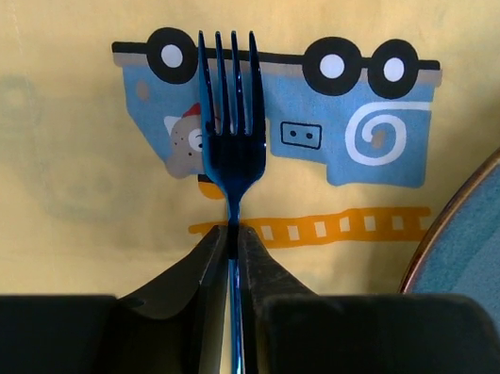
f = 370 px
[request] Which would the camera see as farther away: the spot at (83, 267) or the spot at (361, 36)? Reply in plain English.
[reply] Depth comparison of the spot at (83, 267) and the spot at (361, 36): the farther is the spot at (83, 267).
[request] Calculate the distance from the spot at (186, 247) to the dark blue fork at (235, 158). Reply in plain English.
[reply] The segment joining the spot at (186, 247) and the dark blue fork at (235, 158) has a length of 0.045 m.
[request] How far is the dark blue fork at (235, 158) from me, looking through this camera? Reply in plain English.
[reply] The z-distance from the camera to the dark blue fork at (235, 158) is 0.136 m.
[request] I'd like to know which is nearer the camera: the spot at (186, 247) or the spot at (404, 27). Reply in plain English.
[reply] Depth-wise, of the spot at (186, 247) and the spot at (404, 27), the nearer is the spot at (404, 27).
[request] What depth would a depth sensor at the camera report for the spot at (120, 243)? Reply in plain English.
[reply] The spot at (120, 243) appears at a camera distance of 0.155 m.
[request] How much distance separates the camera from the spot at (12, 117)? Reply in plain English.
[reply] The range from the camera to the spot at (12, 117) is 0.140 m.
[request] In three-dimensional space, how far apart are the spot at (361, 36) and the spot at (404, 27)? Reply in plain English.
[reply] The spot at (361, 36) and the spot at (404, 27) sit about 0.014 m from each other.
[request] Between the spot at (83, 267) and the spot at (331, 166), how far is it? Reply in plain English.
[reply] The spot at (83, 267) lies at a distance from the spot at (331, 166) of about 0.114 m.
